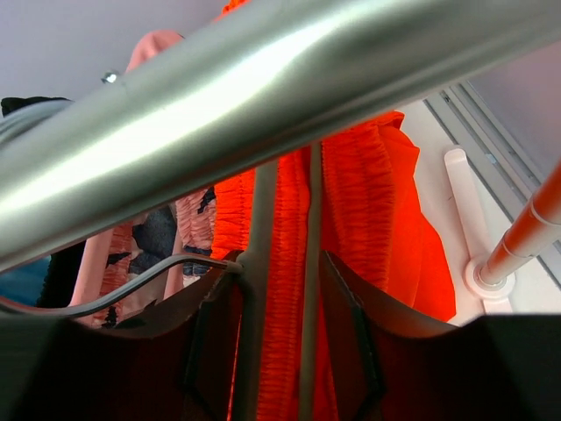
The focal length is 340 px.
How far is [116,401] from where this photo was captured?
45 mm

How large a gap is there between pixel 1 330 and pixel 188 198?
0.16 meters

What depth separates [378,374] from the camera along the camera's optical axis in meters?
0.06

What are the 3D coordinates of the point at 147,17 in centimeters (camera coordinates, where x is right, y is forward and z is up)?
(-15.0, 37.4, 21.7)

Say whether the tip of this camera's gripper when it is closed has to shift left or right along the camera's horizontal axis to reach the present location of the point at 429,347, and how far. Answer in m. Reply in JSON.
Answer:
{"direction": "right", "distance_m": 0.020}

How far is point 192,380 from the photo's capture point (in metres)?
0.07

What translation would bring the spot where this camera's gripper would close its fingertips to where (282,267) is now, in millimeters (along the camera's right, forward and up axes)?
(1, -7, -3)

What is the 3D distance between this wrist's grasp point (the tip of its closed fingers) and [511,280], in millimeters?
401

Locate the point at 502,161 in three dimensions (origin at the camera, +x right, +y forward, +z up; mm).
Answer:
(326, 507, 78)

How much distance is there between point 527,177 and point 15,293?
0.63 metres

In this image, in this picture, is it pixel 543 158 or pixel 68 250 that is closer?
pixel 68 250

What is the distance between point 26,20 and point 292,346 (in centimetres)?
40.6

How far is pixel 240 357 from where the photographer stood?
4.74 inches

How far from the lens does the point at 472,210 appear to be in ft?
1.53

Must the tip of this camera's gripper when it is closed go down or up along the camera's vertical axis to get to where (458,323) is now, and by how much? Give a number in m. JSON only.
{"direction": "down", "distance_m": 0.125}

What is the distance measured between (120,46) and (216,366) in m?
0.41

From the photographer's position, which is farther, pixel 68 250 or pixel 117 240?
pixel 68 250

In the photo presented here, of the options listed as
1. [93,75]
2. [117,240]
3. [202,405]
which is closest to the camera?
[202,405]

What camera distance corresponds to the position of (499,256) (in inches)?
10.89

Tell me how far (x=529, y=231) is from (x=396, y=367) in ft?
0.59

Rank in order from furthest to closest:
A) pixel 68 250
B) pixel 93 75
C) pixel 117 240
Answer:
pixel 93 75 → pixel 68 250 → pixel 117 240

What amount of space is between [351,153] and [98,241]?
4.90 inches

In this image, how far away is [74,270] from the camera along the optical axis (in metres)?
0.21

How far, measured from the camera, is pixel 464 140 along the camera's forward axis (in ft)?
1.72

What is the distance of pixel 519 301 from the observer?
1.412 ft

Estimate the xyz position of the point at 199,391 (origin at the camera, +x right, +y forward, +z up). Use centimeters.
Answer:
(-1.8, 7.2, -3.7)

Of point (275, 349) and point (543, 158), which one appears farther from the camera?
point (543, 158)
